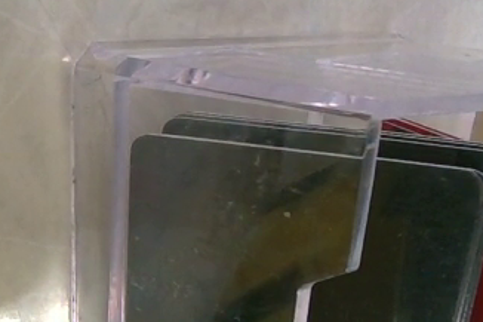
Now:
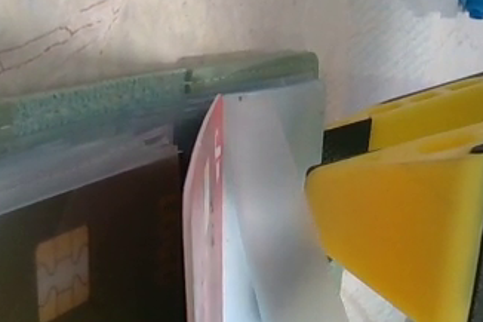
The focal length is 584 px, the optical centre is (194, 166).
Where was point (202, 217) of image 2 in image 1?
out of view
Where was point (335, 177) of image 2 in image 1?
out of view
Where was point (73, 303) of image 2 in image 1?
out of view
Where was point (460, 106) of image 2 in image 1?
out of view
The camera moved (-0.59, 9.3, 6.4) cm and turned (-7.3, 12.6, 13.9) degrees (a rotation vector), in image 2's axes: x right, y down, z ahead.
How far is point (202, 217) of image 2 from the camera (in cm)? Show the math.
In image 1: out of view, so can't triangulate
Depth ≈ 9.9 cm
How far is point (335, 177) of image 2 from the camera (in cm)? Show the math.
In image 1: out of view, so can't triangulate
Depth ≈ 11.8 cm
